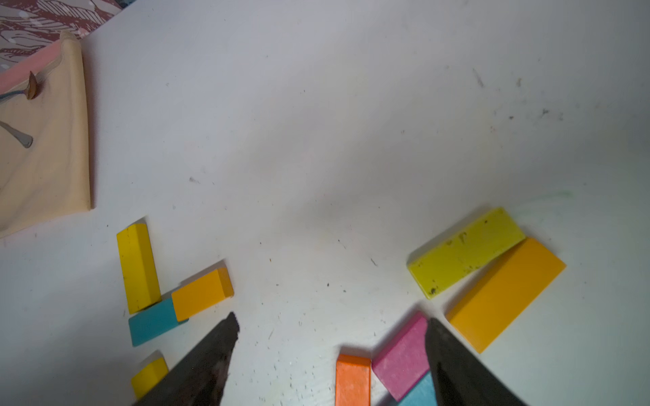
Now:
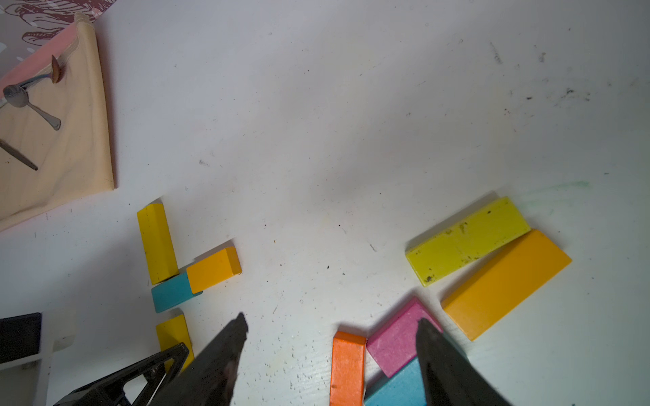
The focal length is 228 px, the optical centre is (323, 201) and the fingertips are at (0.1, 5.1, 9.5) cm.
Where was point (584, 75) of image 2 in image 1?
[556, 97]
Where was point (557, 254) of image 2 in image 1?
[552, 260]
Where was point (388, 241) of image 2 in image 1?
[389, 254]
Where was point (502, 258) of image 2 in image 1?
[502, 266]
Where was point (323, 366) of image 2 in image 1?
[324, 395]
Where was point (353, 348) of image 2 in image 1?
[359, 371]
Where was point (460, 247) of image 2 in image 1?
[461, 257]
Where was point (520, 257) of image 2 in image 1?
[519, 265]
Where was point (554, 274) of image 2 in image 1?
[551, 279]
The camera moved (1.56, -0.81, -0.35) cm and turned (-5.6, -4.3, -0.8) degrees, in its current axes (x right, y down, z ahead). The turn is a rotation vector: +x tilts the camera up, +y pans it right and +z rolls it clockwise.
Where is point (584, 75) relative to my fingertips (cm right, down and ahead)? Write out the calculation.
In image 1: (556, 97)
Lens distortion: small
With the camera's turn undone = (556, 97) rotated by (5.6, 4.3, 0.8) degrees = (610, 62)
Shift in x = 610 - 584 = 26 px
Pixels from centre = 610 - 323 = 287 px
Depth = (focal length * move right - pixels from centre * move ahead) / shift = (228 * 1.56 - 287 * (-0.35)) / 26 = (355.68 - (-100.45)) / 26 = 456.13 / 26 = 17.5 cm
Right of the camera: about 20.1 cm
Down from the camera: about -9.1 cm
From the fingertips = (right, down, depth) - fingertips = (20.1, -9.1, 17.5) - (0.1, 5.1, 9.5) = (20.0, -14.2, 8.0) cm
Between the fingers? no
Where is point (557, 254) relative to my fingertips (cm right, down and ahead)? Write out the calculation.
In image 1: (552, 260)
Lens distortion: small
With the camera's turn undone = (552, 260) rotated by (5.6, 4.3, 0.8) degrees = (583, 244)
Shift in x = 583 - 557 = 26 px
Pixels from centre = 583 - 323 = 260 px
Depth = (focal length * move right - pixels from centre * move ahead) / shift = (228 * 1.56 - 260 * (-0.35)) / 26 = (355.68 - (-91)) / 26 = 446.68 / 26 = 17.2 cm
Right of the camera: about 17.7 cm
Down from the camera: about 3.8 cm
From the fingertips = (right, down, depth) - fingertips = (17.7, 3.8, 17.2) - (0.1, 5.1, 9.5) = (17.6, -1.3, 7.7) cm
Between the fingers? no
